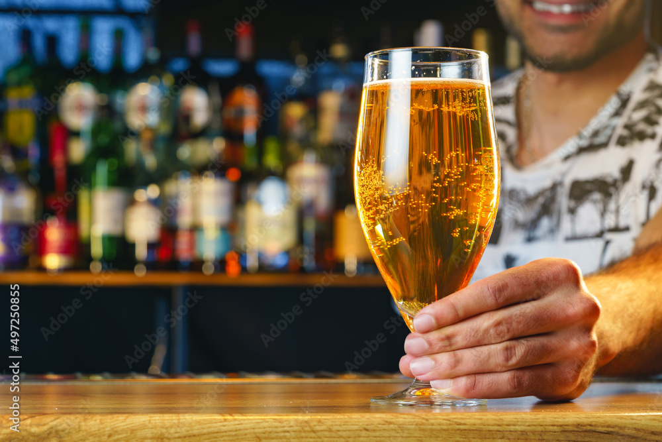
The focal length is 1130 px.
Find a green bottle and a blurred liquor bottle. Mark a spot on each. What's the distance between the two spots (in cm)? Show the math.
Green bottle: at (107, 193), depth ≈ 136.0 cm
Blurred liquor bottle: at (188, 151), depth ≈ 145.3 cm
Gap in the image plane ≈ 10.2 cm
Depth gap = 145.3 − 136.0 = 9.3 cm
Straight-line distance = √(gap in the image plane² + depth gap²) = √(10.2² + 9.3²) = 13.8 cm
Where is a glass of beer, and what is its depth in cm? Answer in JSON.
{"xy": [425, 177], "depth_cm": 57.8}
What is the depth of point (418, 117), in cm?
58.2
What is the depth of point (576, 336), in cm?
58.7
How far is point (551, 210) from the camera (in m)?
1.107
